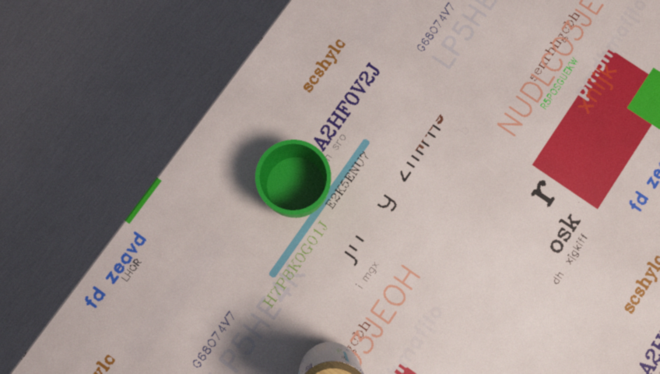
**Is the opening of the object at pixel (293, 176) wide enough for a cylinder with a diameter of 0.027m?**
yes

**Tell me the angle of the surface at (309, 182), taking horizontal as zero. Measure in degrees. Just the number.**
0

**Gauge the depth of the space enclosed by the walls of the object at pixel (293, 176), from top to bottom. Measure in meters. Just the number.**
0.050

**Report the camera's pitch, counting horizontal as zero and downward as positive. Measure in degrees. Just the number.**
82

